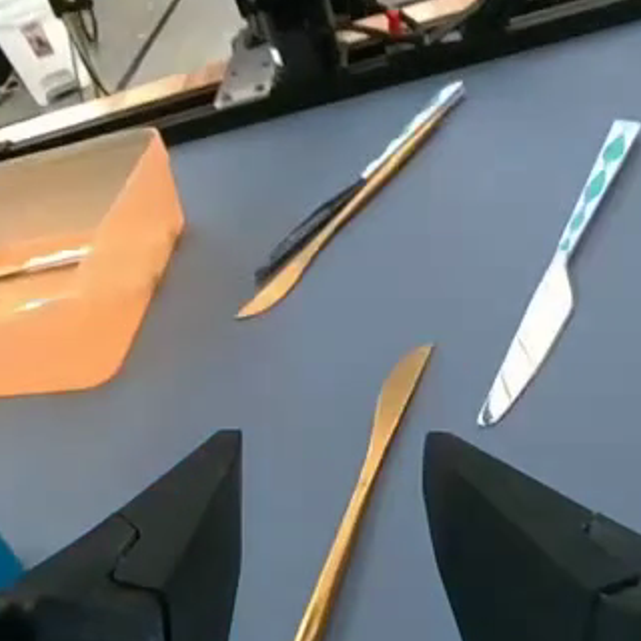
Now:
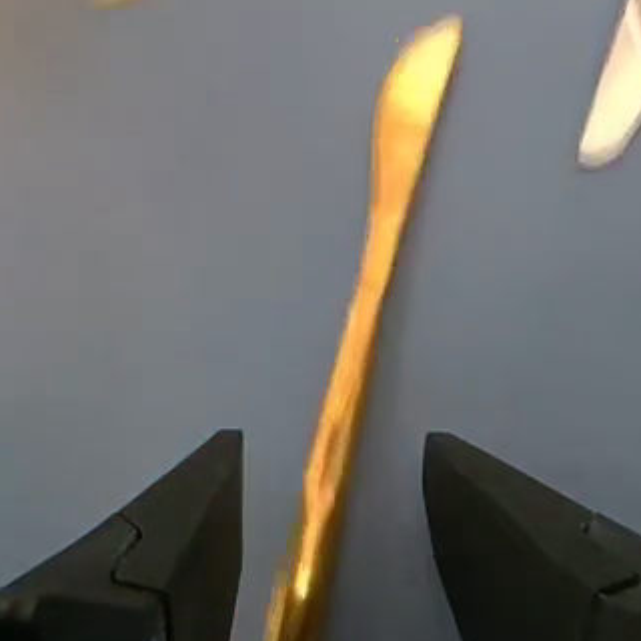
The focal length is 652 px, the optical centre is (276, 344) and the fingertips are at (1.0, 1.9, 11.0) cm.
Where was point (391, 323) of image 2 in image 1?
[372, 506]
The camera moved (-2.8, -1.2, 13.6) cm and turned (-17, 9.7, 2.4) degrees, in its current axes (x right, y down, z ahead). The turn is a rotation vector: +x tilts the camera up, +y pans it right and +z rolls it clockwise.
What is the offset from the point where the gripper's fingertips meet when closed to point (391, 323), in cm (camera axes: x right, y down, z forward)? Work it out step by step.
In image 1: (372, 506)
Lens distortion: small
Corrected for the turn = (372, 506) rotated by (17, -9.7, -2.4) degrees = (262, 307)
Shift in x = 262 - 391 = -129 px
Pixels from centre = 262 - 276 = -14 px
Depth = (focal length · move right - pixels from centre · move ahead) / shift = (652 · (-2.8) - (-14) · 13.6) / (-129) = (-1825.6 - (-190.4)) / (-129) = -1635.2 / (-129) = 12.7 cm
Right of the camera = (x - centre x) · depth / focal length = (391 - 276) · 12.7 / 652 = 2.2 cm
Down from the camera = (y - centre y) · depth / focal length = (323 - 344) · 12.7 / 652 = -0.4 cm
From the fingertips = (right, down, depth) - fingertips = (2.2, -0.4, 12.7) - (1.0, 1.9, 11.0) = (1.2, -2.3, 1.7) cm
If I closed now, would that point be between the fingertips? no
